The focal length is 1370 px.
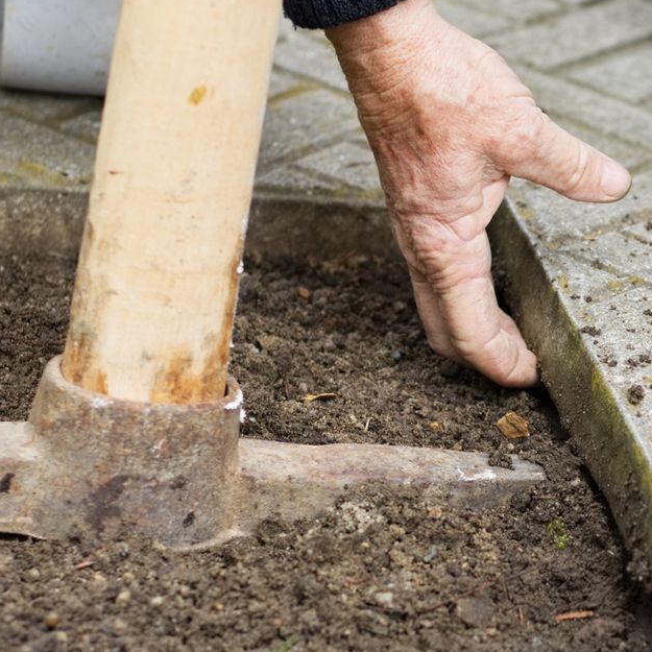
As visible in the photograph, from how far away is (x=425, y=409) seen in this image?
223cm

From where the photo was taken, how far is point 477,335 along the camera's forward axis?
7.21ft

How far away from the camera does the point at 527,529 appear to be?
1947 millimetres

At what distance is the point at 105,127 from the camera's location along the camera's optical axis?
1.67 m

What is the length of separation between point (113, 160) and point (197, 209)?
12 cm

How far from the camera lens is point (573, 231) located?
8.28 ft

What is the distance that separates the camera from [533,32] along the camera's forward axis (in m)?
3.67

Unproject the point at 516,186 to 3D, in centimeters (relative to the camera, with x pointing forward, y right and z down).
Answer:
(269, 37, -27)

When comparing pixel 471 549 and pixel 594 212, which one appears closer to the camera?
pixel 471 549

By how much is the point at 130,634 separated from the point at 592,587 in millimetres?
623

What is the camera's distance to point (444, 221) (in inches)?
85.9

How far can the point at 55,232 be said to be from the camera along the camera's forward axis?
261 cm

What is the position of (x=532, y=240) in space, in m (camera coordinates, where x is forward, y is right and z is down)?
(2.47, 0.37, -0.15)

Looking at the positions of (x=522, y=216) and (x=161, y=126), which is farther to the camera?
(x=522, y=216)

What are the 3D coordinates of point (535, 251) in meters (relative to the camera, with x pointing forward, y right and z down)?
(2.43, 0.37, -0.13)

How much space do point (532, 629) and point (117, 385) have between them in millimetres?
620

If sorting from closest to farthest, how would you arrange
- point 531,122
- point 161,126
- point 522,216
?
point 161,126
point 531,122
point 522,216

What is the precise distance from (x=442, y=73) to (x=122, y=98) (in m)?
0.64

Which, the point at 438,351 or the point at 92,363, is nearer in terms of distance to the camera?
the point at 92,363

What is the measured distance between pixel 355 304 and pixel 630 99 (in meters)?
1.11

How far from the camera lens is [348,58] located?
2204mm

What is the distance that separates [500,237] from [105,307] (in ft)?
3.62

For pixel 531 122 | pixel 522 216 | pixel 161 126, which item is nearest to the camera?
pixel 161 126
